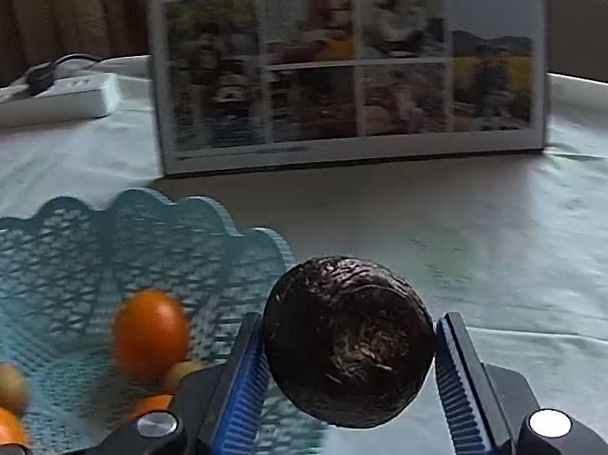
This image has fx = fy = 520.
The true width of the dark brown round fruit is 3.9 cm.
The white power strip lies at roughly 43.7 cm from the camera.
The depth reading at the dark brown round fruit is 10.6 cm.
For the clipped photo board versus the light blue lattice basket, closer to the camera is the light blue lattice basket.
